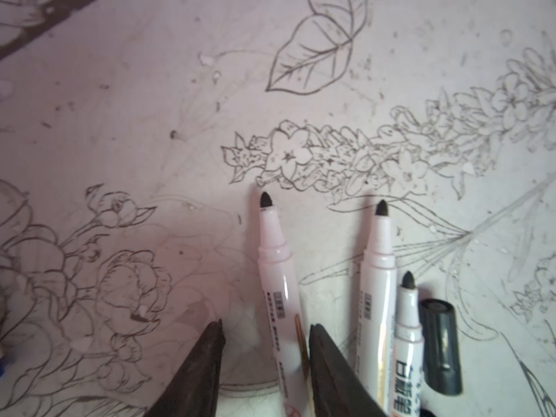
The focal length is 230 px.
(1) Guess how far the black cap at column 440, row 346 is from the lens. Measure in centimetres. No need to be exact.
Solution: about 11 centimetres
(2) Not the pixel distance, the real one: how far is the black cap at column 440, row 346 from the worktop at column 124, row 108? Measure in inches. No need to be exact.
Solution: about 6 inches
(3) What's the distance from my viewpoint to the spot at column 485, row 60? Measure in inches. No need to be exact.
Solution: about 4 inches
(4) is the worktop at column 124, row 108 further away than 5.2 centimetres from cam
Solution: yes
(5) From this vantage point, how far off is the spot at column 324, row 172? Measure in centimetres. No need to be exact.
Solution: about 10 centimetres
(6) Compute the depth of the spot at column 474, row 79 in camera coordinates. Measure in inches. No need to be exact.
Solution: about 4 inches
